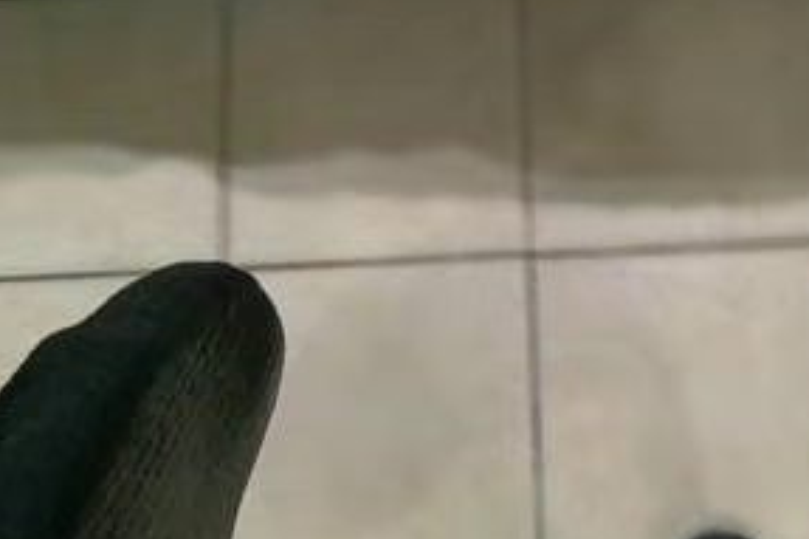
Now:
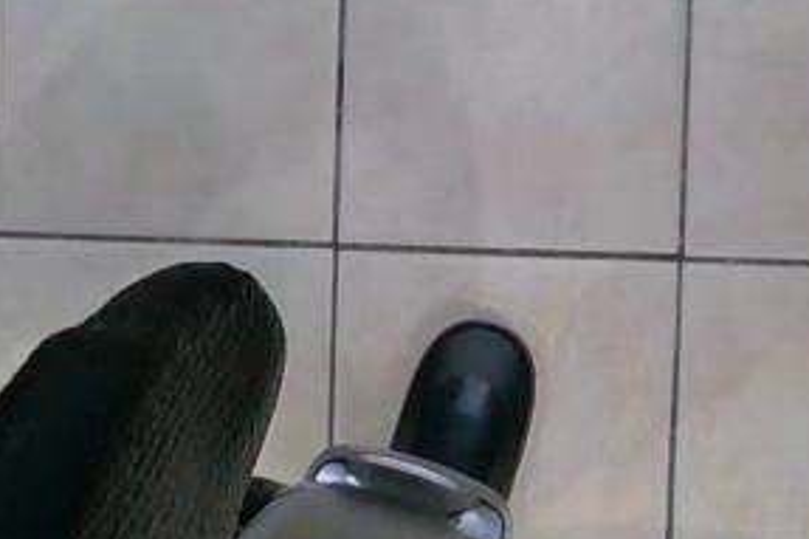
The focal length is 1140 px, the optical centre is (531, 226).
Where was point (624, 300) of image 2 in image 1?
out of view
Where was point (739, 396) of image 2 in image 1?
out of view
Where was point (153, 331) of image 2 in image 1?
on the gripper
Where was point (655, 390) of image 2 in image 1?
out of view
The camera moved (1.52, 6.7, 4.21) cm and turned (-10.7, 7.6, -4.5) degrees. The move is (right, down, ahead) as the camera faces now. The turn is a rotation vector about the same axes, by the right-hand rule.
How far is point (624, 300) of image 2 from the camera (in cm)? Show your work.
Match in image 1: out of view, so can't triangulate
Estimated depth ≈ 63.2 cm
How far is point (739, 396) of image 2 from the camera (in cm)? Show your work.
Match in image 1: out of view, so can't triangulate
Estimated depth ≈ 63.6 cm
